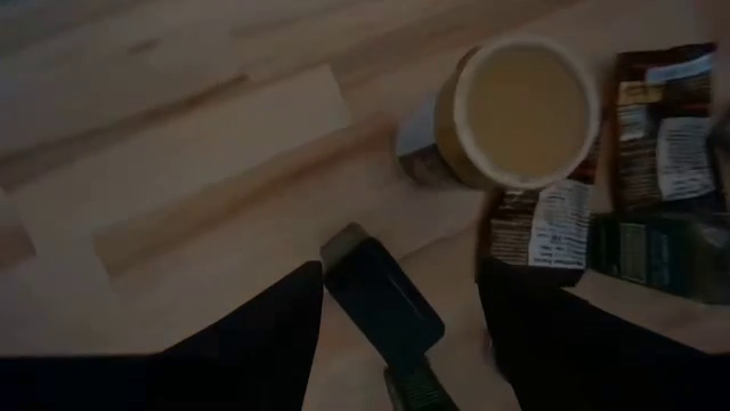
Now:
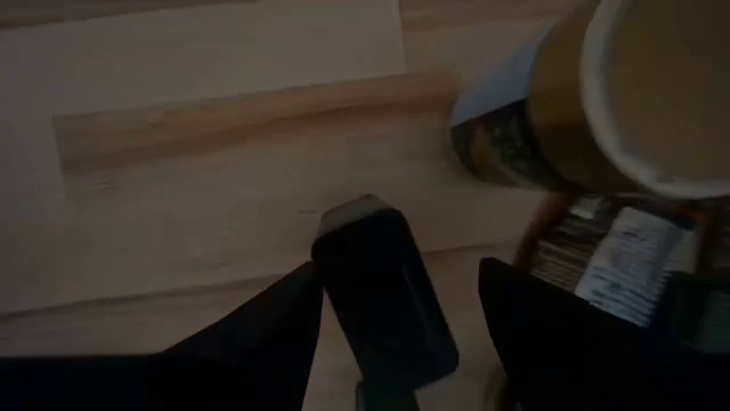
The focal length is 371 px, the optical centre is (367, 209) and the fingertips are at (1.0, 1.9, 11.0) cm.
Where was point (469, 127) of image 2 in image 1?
[409, 158]
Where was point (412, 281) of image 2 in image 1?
[395, 282]
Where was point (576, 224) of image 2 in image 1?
[513, 200]
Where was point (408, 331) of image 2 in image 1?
[402, 315]
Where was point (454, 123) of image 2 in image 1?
[399, 154]
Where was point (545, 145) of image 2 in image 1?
[456, 171]
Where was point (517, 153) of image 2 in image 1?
[444, 174]
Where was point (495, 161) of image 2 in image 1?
[434, 179]
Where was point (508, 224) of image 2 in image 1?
[462, 215]
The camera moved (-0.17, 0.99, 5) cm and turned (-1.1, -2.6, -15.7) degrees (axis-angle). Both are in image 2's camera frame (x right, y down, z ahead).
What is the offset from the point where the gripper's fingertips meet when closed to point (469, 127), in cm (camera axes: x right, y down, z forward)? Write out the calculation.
In image 1: (409, 158)
Lens distortion: small
Without the rotation = (409, 158) rotated by (1.1, 2.6, 15.7) degrees = (439, 166)
Shift in y = 166 - 127 = 39 px
Pixels from centre = 166 - 209 = -43 px
Depth = (focal length × move down - pixels from centre × move ahead) / shift = (371 × 0.99 - (-43) × 5) / 39 = (367.29 - (-215)) / 39 = 582.29 / 39 = 14.9 cm
Right of the camera = (x - centre x) × depth / focal length = (469 - 367) × 14.9 / 371 = 4.1 cm
Down from the camera = (y - centre y) × depth / focal length = (127 - 209) × 14.9 / 371 = -3.3 cm
Offset = (right, down, depth) - fingertips = (4.1, -3.3, 14.9) - (1.0, 1.9, 11.0) = (3.1, -5.2, 3.9) cm
If I closed now, would that point be between the fingertips? no
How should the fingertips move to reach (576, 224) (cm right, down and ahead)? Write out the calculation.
In image 1: (513, 200)
Lens distortion: small
Without the rotation = (513, 200) rotated by (1.1, 2.6, 15.7) degrees = (530, 236)
Shift in x = 530 - 576 = -46 px
Pixels from centre = 530 - 367 = 163 px
Depth = (focal length × move right - pixels from centre × move ahead) / shift = (371 × (-0.17) - 163 × 5) / (-46) = (-63.07 - 815) / (-46) = -878.07 / (-46) = 19.1 cm
Right of the camera = (x - centre x) × depth / focal length = (576 - 367) × 19.1 / 371 = 10.8 cm
Down from the camera = (y - centre y) × depth / focal length = (224 - 209) × 19.1 / 371 = 0.8 cm
Offset = (right, down, depth) - fingertips = (10.8, 0.8, 19.1) - (1.0, 1.9, 11.0) = (9.8, -1.1, 8.1) cm
If I closed now, would that point be between the fingertips? no
